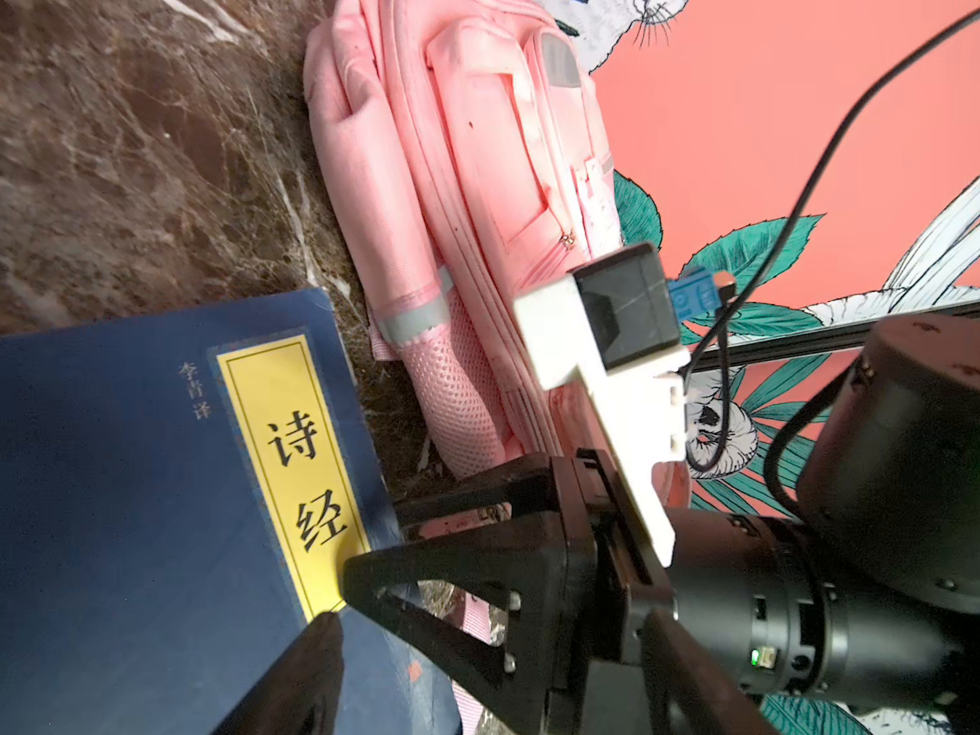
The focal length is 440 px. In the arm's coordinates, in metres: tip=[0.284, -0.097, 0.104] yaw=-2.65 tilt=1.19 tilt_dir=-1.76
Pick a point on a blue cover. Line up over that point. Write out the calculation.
Blue cover: at (69, 504)
Going straight down, the gripper lands at: (255, 610)
Error right in the image ≈ -0.050 m
Error up in the image ≈ 0.026 m
Image right, in the arm's axes = (cos(yaw), sin(yaw)) = (cos(-2.65), sin(-2.65)) = (-0.882, -0.472)
Image up, in the arm's axes = (-sin(yaw), cos(yaw)) = (0.472, -0.882)
Move = error right * image right + error up * image up = -0.050 * (-0.882, -0.472) + 0.026 * (0.472, -0.882) = (0.056, 0.001) m
New position = tip + move = (0.284, -0.097) + (0.056, 0.001) = (0.340, -0.096) m
Distance to move = sqrt(0.056^2 + 0.001^2) = 0.056 m
Lined up before moving (within 0.02 m)? 0.056 >= 0.02, so no
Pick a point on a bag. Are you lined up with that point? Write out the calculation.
Bag: at (459, 132)
Going straight down, the gripper lands at: (255, 610)
Error right in the image ≈ 0.039 m
Error up in the image ≈ 0.188 m
Image right, in the arm's axes = (cos(yaw), sin(yaw)) = (cos(-2.65), sin(-2.65)) = (-0.882, -0.472)
Image up, in the arm's axes = (-sin(yaw), cos(yaw)) = (0.472, -0.882)
Move = error right * image right + error up * image up = 0.039 * (-0.882, -0.472) + 0.188 * (0.472, -0.882) = (0.054, -0.184) m
New position = tip + move = (0.284, -0.097) + (0.054, -0.184) = (0.338, -0.281) m
Distance to move = sqrt(0.054^2 + (-0.184)^2) = 0.192 m
Lined up (within 0.02 m)? 0.192 >= 0.02, so no
